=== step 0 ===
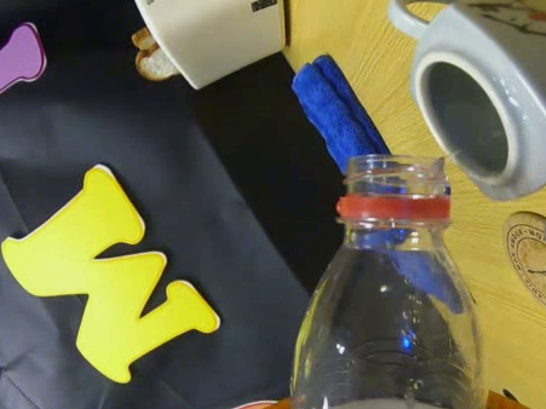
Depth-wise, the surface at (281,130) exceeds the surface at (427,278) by 47.4 centimeters.
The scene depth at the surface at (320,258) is 56.8 centimeters.
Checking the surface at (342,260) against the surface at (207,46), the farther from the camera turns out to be the surface at (207,46).
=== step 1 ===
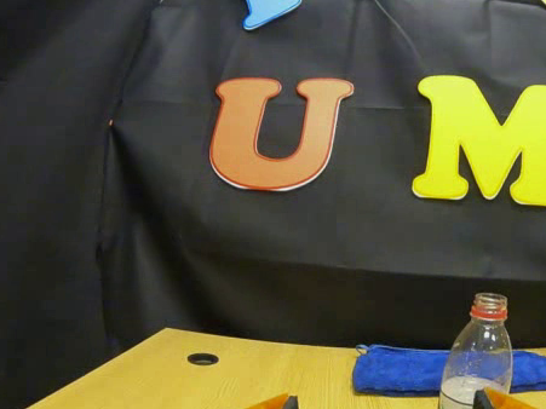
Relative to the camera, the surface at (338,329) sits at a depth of 68.9 centimeters.
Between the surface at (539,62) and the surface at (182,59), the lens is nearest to the surface at (539,62).
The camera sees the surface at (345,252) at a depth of 68.8 centimeters.
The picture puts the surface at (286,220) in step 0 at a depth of 56.7 centimeters.
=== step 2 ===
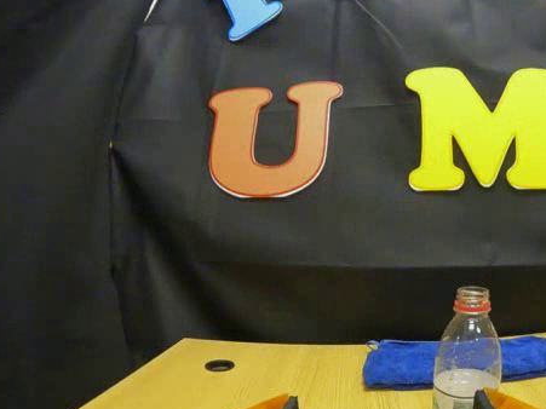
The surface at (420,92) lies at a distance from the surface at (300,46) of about 31.4 centimeters.
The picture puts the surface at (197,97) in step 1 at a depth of 83.5 centimeters.
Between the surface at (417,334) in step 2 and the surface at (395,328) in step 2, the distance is 4.6 centimeters.
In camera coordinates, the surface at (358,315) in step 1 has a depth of 67.6 centimeters.
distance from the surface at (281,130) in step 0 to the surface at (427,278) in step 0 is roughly 49.6 centimeters
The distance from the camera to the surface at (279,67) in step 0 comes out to 55.7 centimeters.
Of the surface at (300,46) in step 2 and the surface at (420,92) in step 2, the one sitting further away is the surface at (300,46) in step 2.
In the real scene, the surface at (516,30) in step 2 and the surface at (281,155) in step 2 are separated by 61.9 centimeters, point to point.
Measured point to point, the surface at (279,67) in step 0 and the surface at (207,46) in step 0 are 16.2 centimeters apart.
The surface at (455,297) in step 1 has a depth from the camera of 62.4 centimeters.
